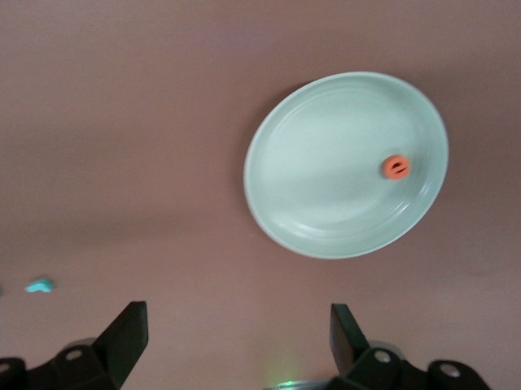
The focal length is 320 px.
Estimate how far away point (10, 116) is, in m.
0.296
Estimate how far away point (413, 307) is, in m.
0.430
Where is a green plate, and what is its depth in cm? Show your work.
Location: (326, 187)
Endpoints: (272, 238), (419, 92)
Apparent size = sqrt((419 - 272)^2 + (238 - 92)^2) = 207 px
Actual size: about 19.8 cm
Depth = focal length * actual size / apparent size = 320 * 19.8 / 207 = 30.6 cm
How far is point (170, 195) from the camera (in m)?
0.340
